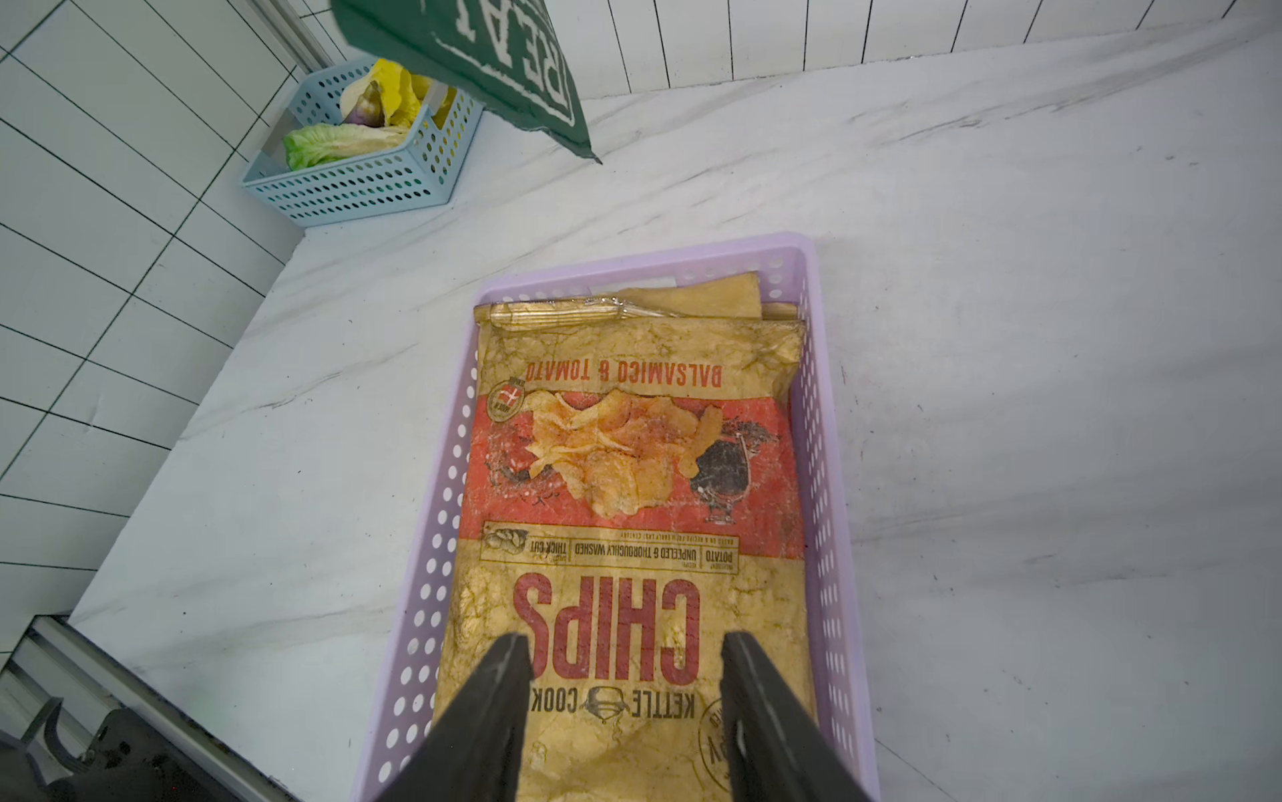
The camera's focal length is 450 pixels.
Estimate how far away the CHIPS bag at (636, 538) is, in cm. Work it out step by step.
Physical size: about 20.8 cm
Edges: (458, 543), (802, 535)
Size in pixels = sqrt((802 - 458)^2 + (543 - 535)^2) = 344 px
Depth = focal length * physical size / size in pixels = 450 * 20.8 / 344 = 27.2 cm
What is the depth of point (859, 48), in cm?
46.2
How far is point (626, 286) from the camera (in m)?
0.342
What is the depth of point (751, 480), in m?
0.268
